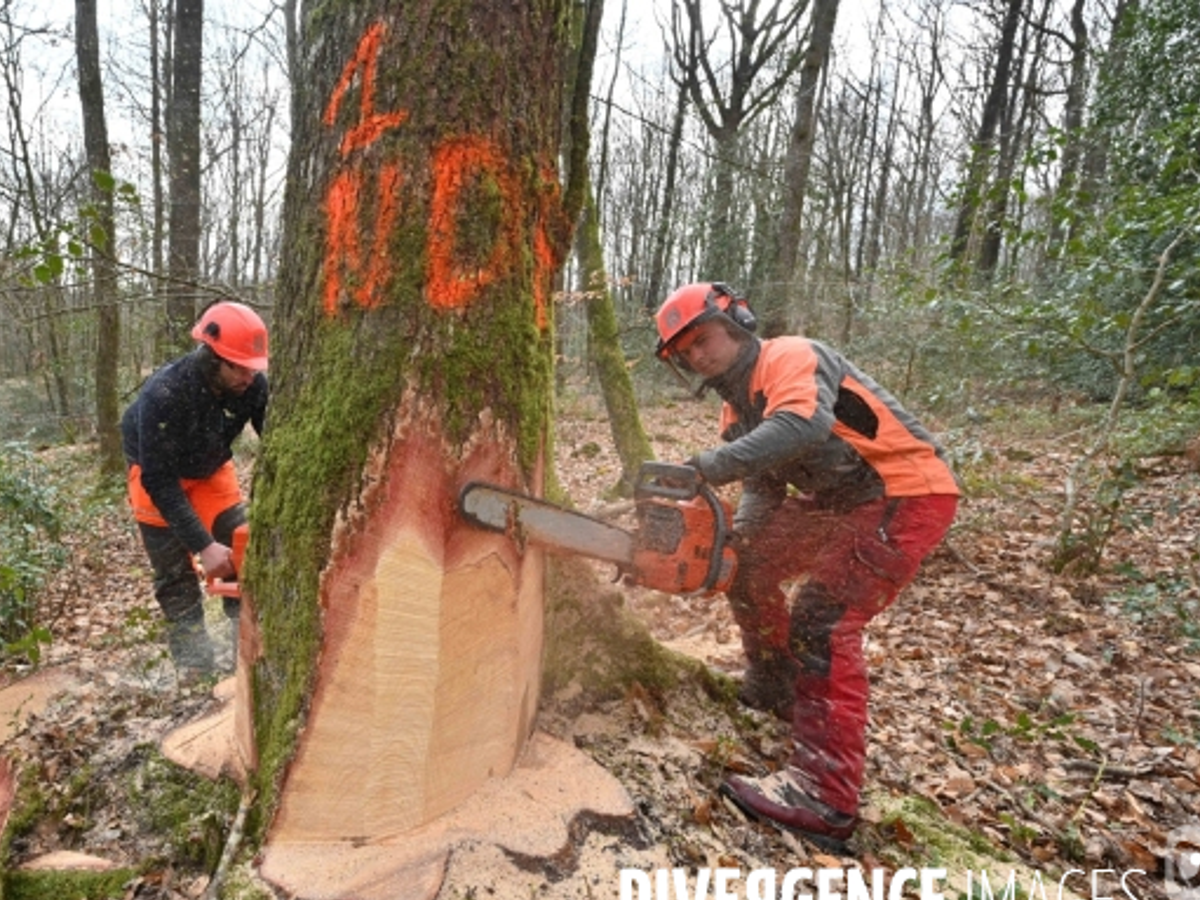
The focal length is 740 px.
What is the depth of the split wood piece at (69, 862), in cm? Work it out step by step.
Endpoints: (23, 863), (119, 864)
Physical size ≈ 23.8 cm
Size in pixels = √((119 − 23)² + (864 − 863)²) = 96 px
Depth = focal length × physical size / size in pixels = 740 × 23.8 / 96 = 183.5 cm
